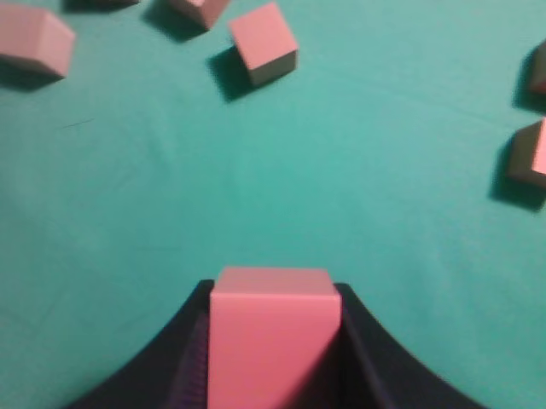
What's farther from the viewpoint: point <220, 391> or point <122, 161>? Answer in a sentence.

Point <122, 161> is the more distant one.

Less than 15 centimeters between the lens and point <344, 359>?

Yep

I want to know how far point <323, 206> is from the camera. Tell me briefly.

About 25.7 centimeters.

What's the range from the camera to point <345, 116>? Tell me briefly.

26.1 centimeters, roughly.

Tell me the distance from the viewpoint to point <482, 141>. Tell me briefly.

Looks like 25.7 centimeters.

